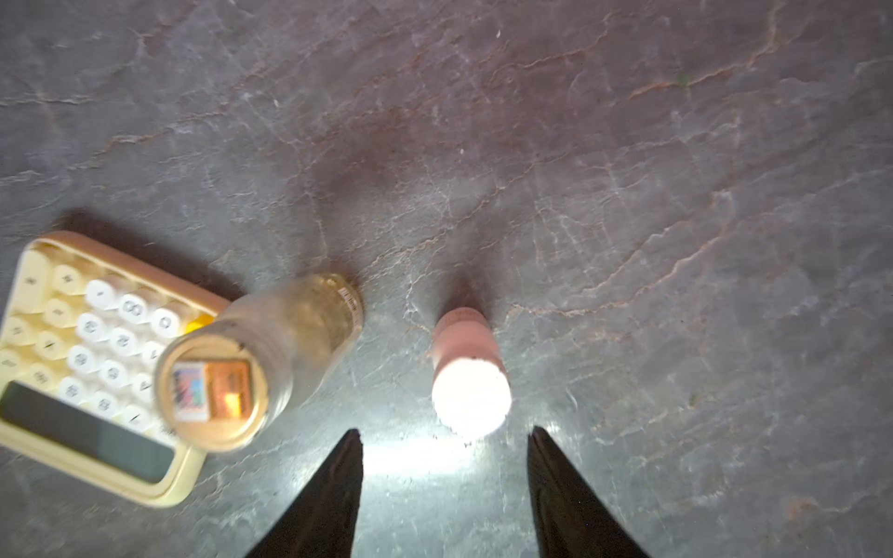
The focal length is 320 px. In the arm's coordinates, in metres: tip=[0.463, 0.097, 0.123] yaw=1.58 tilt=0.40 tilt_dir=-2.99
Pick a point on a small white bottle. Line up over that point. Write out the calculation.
Small white bottle: pixel (471, 395)
Going straight down, the gripper lands at: (442, 402)
Offset right in the image ≈ 0.012 m
Offset up in the image ≈ 0.003 m
Image right, in the arm's axes = (cos(yaw), sin(yaw)) = (cos(1.58), sin(1.58)) = (-0.009, 1.000)
Image up, in the arm's axes = (-sin(yaw), cos(yaw)) = (-1.000, -0.009)
Move = offset right × image right + offset up × image up = 0.012 × (-0.009, 1.000) + 0.003 × (-1.000, -0.009) = (-0.003, 0.012) m
Target = tip + move = (0.463, 0.097) + (-0.003, 0.012) = (0.460, 0.109) m
Length of the move = √((-0.003)² + 0.012²) = 0.012 m
Lined up before the move (within 0.02 m)? 0.012 < 0.02, so yes
